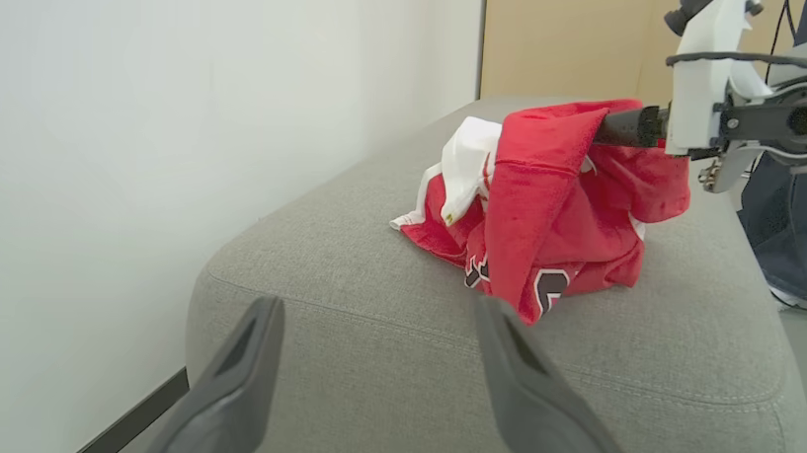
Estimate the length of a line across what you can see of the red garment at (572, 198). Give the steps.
Physical size ≈ 15.5 cm
Edge pixels: (468, 285), (634, 148)
Size in pixels = √((634 − 468)² + (285 − 148)²) = 215 px
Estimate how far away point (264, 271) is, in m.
0.452
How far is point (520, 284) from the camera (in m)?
0.306
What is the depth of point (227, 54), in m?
0.737
